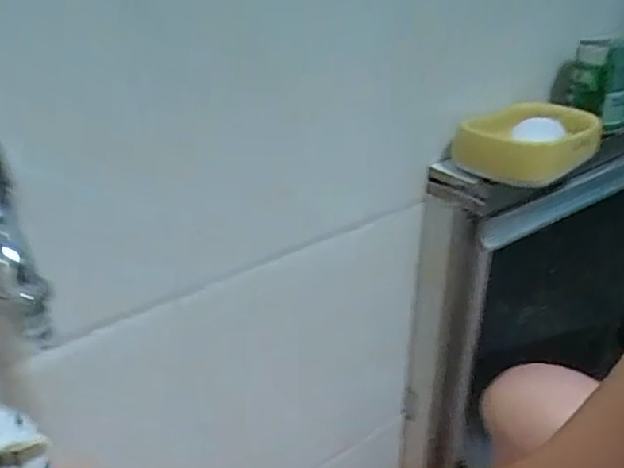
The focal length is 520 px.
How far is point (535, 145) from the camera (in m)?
0.47
